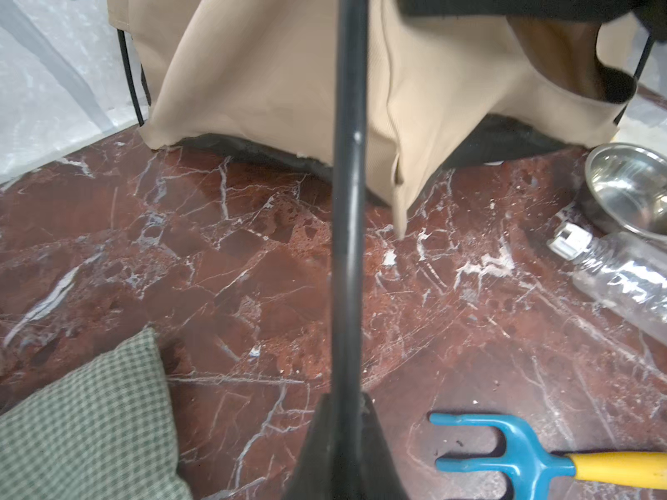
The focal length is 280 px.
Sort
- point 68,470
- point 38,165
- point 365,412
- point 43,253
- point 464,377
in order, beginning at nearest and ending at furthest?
point 365,412
point 68,470
point 464,377
point 43,253
point 38,165

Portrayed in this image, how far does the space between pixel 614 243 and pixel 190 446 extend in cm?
44.4

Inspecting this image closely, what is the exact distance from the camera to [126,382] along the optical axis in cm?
23.1

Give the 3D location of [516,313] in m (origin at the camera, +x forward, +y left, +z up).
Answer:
(0.300, -0.202, -0.065)

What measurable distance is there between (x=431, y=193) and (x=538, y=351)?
8.06 inches

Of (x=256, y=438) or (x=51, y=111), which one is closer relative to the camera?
(x=256, y=438)

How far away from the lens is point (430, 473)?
0.795 ft

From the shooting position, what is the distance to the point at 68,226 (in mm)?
345

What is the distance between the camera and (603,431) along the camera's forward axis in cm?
25.3

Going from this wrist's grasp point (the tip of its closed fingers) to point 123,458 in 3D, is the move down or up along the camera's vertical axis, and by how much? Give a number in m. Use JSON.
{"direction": "down", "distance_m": 0.091}

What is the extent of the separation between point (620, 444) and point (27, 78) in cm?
73.3

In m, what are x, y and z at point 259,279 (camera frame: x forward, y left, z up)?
(0.317, 0.081, -0.031)

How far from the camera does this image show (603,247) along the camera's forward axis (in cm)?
27.6

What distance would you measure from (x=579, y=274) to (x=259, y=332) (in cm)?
34.5

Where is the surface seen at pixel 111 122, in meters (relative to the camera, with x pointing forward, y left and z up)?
(0.425, 0.324, 0.176)

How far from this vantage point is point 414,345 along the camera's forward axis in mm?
286

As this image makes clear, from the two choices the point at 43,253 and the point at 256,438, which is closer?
the point at 256,438

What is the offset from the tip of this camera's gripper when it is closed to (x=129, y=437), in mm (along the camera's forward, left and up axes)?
(120, 156, -81)

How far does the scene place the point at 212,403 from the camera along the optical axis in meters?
0.27

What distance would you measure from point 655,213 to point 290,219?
0.46 meters

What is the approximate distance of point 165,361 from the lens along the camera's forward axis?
282mm

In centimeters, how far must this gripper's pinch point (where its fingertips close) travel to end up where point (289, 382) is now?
19.7

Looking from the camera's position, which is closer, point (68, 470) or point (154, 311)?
point (68, 470)

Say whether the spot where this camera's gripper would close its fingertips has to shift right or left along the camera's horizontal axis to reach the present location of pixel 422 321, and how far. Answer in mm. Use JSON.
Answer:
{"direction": "right", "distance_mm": 91}

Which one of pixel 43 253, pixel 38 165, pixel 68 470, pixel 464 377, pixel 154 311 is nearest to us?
pixel 68 470

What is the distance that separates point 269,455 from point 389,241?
23.4cm

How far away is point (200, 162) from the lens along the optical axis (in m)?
0.39
